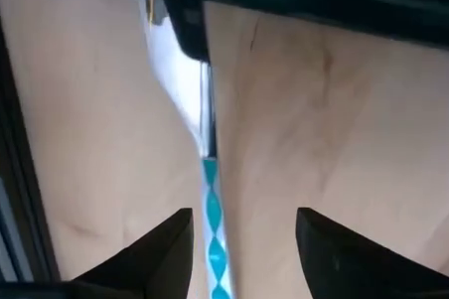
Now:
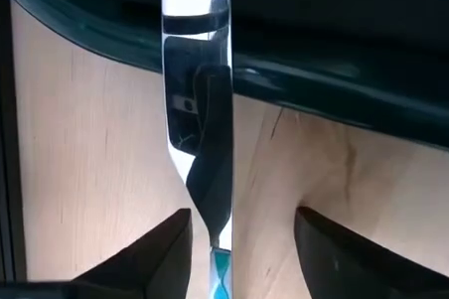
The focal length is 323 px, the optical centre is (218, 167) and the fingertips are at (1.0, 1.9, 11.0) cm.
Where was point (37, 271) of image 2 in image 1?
[50, 197]
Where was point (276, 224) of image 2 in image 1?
[260, 136]
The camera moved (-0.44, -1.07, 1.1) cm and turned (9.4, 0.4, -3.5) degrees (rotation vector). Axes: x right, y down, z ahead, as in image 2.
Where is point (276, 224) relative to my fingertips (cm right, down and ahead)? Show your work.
In image 1: (260, 136)
Lens distortion: small
Without the rotation = (260, 136) rotated by (-9.4, -0.4, 3.5) degrees = (258, 192)
Parallax in y = 192 - 224 = -32 px
Pixels from centre = 192 - 167 = 25 px
Depth = (focal length × move down - pixels from centre × move ahead) / parallax = (323 × (-1.07) - 25 × 1.1) / (-32) = (-345.61 - 27.5) / (-32) = -373.11 / (-32) = 11.7 cm
Right of the camera = (x - centre x) × depth / focal length = (276 - 218) × 11.7 / 323 = 2.1 cm
Down from the camera = (y - centre y) × depth / focal length = (224 - 167) × 11.7 / 323 = 2.1 cm
From the fingertips = (right, down, depth) - fingertips = (2.1, 2.1, 11.7) - (1.0, 1.9, 11.0) = (1.1, 0.2, 0.7) cm
Would closing now pinch that exact spot? maybe
